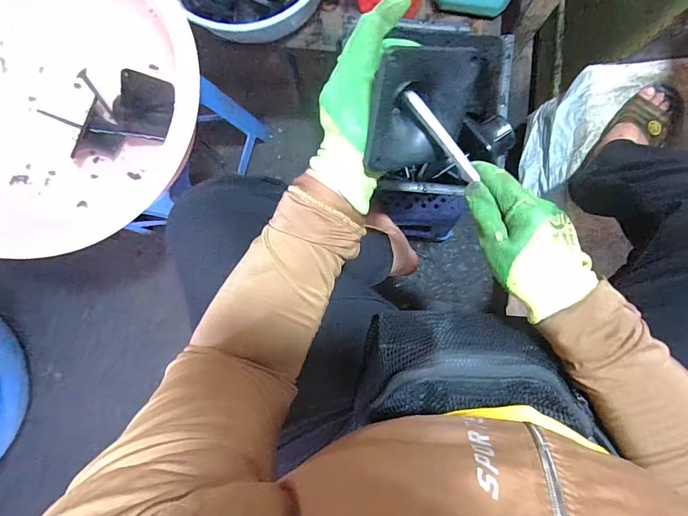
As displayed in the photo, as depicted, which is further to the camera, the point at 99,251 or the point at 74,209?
the point at 99,251

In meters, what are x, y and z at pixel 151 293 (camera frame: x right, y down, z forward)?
(-0.530, 0.099, 1.172)

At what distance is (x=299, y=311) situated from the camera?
332 millimetres

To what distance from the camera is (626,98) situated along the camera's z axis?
0.69m

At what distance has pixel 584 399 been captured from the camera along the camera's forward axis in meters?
0.30

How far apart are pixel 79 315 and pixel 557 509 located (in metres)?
1.25

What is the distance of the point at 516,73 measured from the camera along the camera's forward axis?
1090mm

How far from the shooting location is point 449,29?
0.56 m

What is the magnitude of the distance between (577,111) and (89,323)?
1296 mm

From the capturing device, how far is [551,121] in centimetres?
80.6

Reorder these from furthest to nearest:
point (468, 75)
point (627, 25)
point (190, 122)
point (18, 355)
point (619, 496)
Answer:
point (18, 355) → point (627, 25) → point (190, 122) → point (468, 75) → point (619, 496)

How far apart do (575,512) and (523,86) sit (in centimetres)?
117.2

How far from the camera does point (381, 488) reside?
164 millimetres

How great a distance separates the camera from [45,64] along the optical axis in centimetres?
63.8

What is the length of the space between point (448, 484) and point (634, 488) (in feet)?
0.34

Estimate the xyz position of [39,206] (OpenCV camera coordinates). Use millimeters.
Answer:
(-439, -75, 626)

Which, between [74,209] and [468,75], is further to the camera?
[74,209]

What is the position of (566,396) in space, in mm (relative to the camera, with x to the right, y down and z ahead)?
(177, 110, 300)

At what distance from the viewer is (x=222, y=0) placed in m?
0.65

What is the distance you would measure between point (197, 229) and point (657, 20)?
1.09m

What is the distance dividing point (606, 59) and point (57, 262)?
53.73 inches

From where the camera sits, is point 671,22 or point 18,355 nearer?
point 671,22

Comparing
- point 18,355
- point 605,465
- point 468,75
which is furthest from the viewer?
point 18,355
